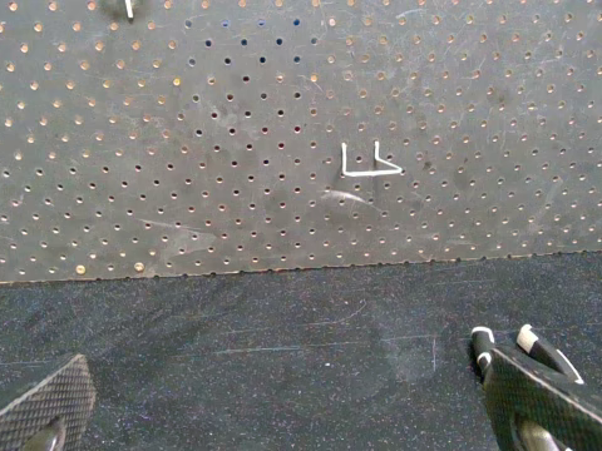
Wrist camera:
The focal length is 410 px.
In which lateral direction, left or right, does the pegboard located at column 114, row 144 sit relative to the gripper?
Left.
What is the distance between the camera and the pegboard (cm)?
31.7 centimetres.
